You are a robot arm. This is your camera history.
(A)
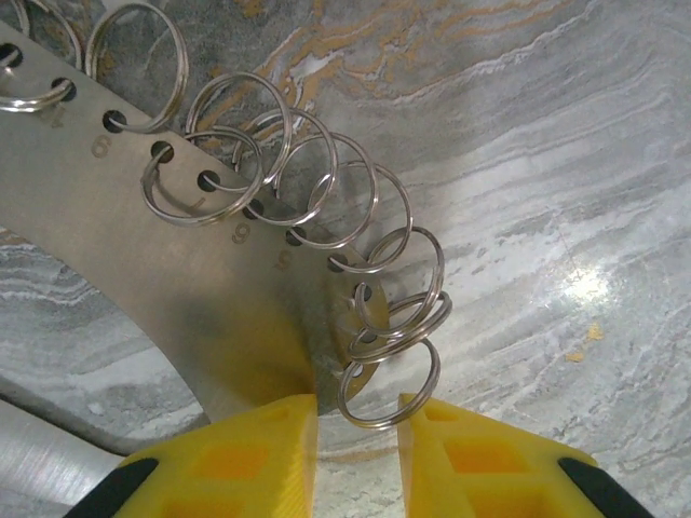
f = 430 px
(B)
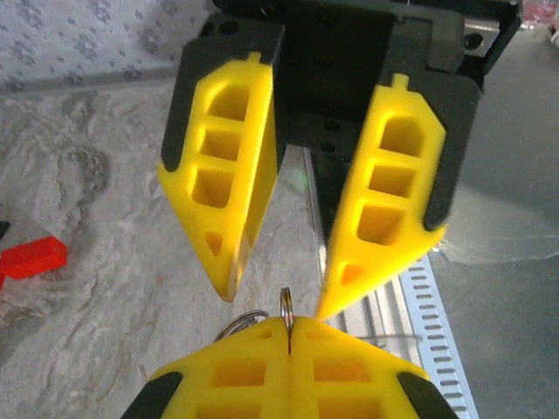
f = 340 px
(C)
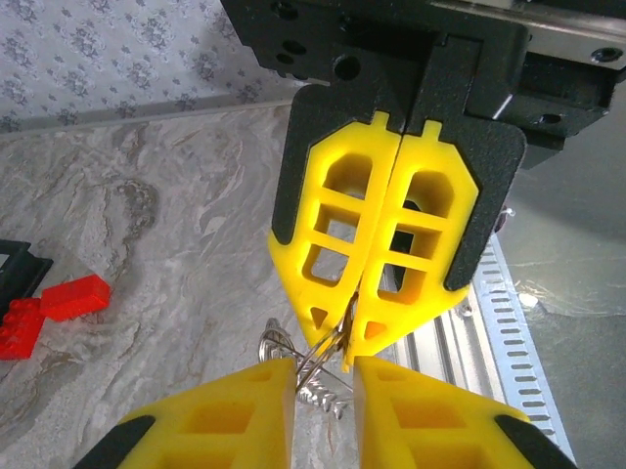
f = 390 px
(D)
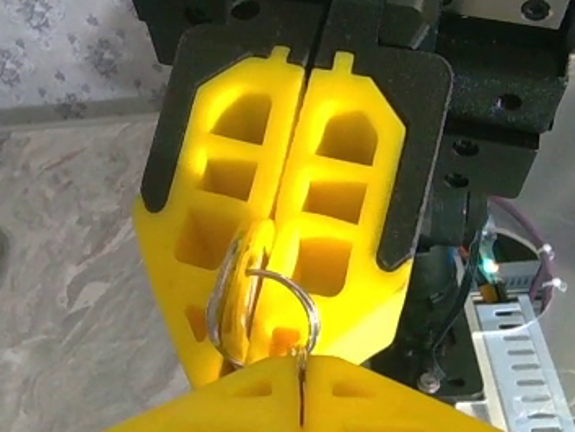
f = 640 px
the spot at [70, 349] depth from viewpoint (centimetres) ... 47.5
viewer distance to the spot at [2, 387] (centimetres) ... 45.9
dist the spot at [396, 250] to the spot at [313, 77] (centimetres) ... 3.5
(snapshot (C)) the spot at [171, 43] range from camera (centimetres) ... 60.8
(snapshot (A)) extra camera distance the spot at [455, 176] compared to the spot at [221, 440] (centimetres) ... 2.3
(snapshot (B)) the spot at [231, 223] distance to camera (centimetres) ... 8.9
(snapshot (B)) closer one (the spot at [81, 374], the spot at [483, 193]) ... spot at [81, 374]
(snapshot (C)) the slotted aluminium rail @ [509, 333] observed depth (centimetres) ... 36.5
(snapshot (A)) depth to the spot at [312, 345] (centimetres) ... 9.1
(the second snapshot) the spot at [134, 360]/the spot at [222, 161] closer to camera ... spot at [222, 161]
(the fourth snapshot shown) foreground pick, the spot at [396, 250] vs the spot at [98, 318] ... spot at [396, 250]
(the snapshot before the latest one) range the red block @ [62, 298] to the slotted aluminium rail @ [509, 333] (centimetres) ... 46.3
